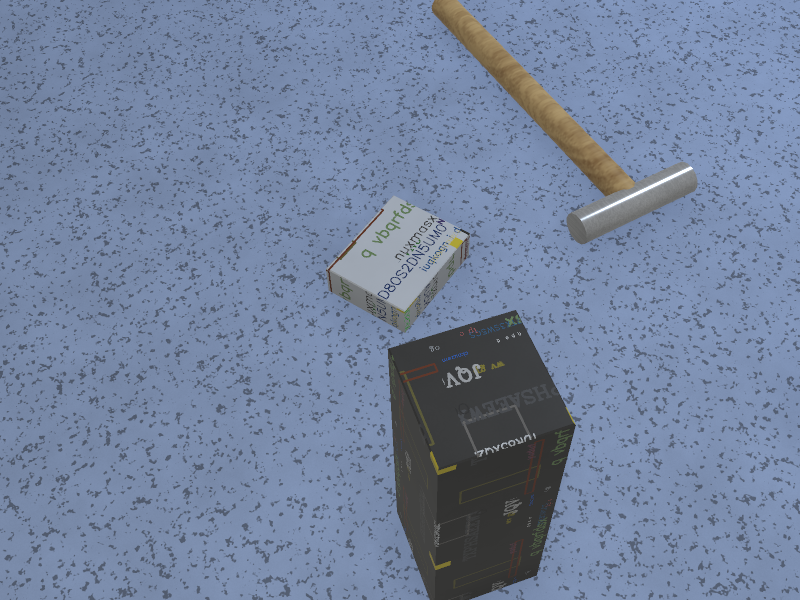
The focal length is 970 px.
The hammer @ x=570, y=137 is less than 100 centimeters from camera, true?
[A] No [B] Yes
B
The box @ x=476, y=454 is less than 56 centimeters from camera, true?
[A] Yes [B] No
A
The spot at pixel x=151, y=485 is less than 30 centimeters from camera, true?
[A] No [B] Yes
A
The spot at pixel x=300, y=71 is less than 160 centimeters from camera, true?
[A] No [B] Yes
B
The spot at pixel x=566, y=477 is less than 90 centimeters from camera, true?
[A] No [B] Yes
B
